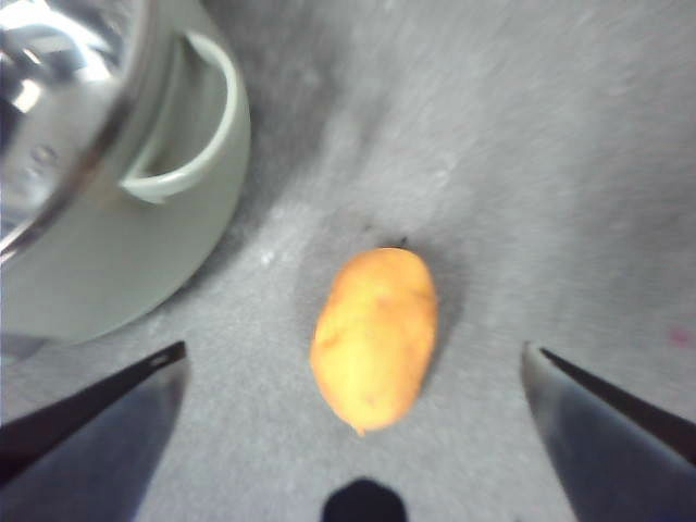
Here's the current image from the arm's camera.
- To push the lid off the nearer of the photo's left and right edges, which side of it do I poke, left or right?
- right
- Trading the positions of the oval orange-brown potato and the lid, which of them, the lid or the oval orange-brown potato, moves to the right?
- the lid
